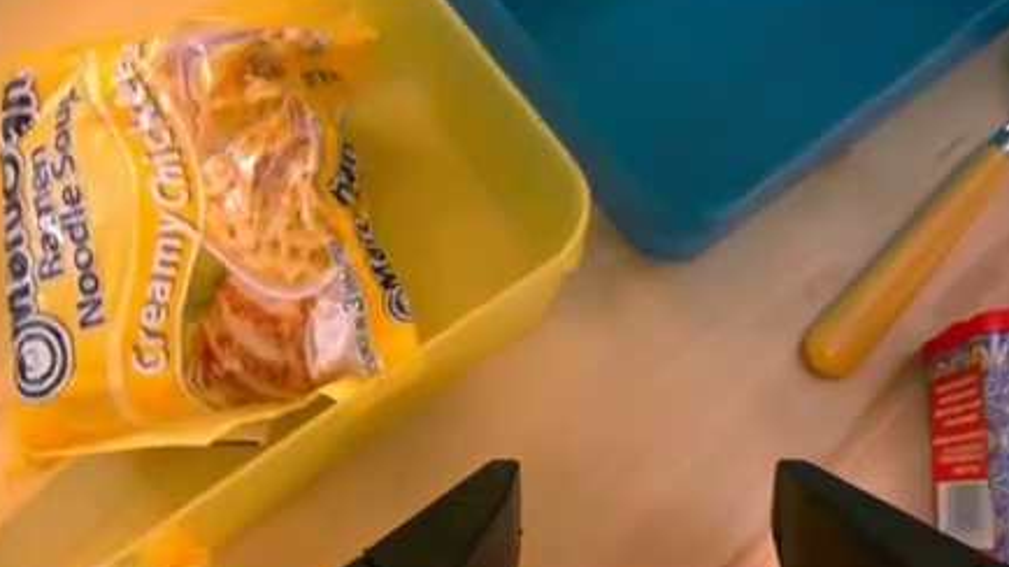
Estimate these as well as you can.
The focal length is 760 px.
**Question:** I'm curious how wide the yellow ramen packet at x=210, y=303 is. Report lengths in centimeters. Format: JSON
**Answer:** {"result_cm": 9.7}

